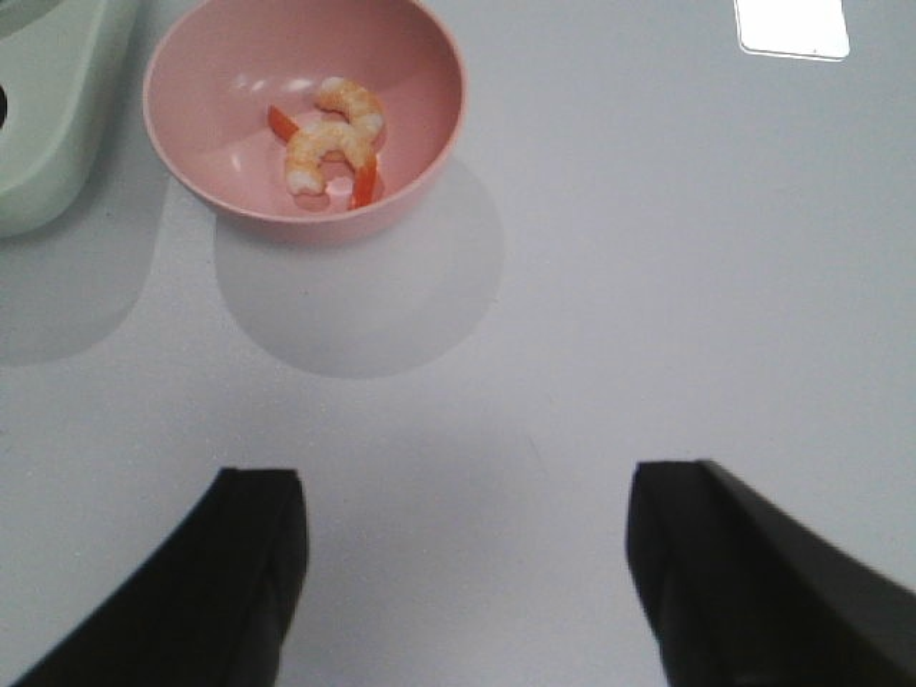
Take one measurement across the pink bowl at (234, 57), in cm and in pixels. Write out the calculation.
Real size ≈ 12.8 cm
Opposite edges: (146, 120), (461, 120)
Size in pixels = 461 − 146 = 315 px
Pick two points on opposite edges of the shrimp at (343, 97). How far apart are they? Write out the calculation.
Real size ≈ 3.7 cm
Opposite edges: (321, 83), (383, 125)
Size in pixels = √((383 − 321)² + (125 − 83)²) = 75 px
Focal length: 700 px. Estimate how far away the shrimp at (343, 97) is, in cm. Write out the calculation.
Distance = focal length × real size / size in pixels = 700 × 3.7 / 75 = 34.5 cm
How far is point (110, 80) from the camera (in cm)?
31.9
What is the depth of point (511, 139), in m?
0.367
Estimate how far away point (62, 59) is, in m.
0.296
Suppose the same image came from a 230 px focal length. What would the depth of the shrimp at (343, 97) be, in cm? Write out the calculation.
Distance = focal length × real size / size in pixels = 230 × 3.7 / 75 = 11.3 cm
